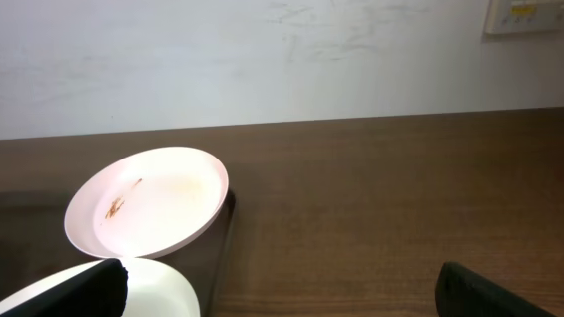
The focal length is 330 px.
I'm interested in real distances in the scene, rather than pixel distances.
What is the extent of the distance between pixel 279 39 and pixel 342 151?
0.728ft

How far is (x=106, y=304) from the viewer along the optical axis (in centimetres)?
8.5

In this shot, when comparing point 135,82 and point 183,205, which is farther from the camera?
point 135,82

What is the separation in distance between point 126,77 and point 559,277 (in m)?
0.659

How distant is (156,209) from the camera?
15.49 inches

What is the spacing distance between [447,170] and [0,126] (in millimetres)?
810

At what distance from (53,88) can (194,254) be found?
0.481 metres

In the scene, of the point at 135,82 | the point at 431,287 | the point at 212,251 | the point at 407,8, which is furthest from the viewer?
the point at 135,82

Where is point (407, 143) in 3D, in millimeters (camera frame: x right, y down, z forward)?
(203, -25, 523)

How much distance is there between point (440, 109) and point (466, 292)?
60.9 centimetres

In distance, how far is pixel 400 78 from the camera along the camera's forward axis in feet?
1.929

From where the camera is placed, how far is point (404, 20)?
21.27 inches

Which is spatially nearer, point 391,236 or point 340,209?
point 391,236

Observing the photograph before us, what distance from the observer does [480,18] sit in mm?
537

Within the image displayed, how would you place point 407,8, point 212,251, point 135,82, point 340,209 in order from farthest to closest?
point 135,82 > point 407,8 > point 340,209 > point 212,251

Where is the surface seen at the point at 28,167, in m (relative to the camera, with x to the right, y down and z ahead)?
(-0.422, 0.016, 0.530)

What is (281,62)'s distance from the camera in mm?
574

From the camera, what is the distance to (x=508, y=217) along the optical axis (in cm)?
35.6

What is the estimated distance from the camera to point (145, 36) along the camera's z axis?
21.71 inches

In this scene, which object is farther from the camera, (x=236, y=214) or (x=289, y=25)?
(x=289, y=25)

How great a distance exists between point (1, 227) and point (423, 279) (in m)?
0.487

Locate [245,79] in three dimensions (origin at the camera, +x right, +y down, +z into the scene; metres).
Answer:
(-0.067, -0.144, 0.588)

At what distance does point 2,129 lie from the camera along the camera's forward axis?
0.634 meters
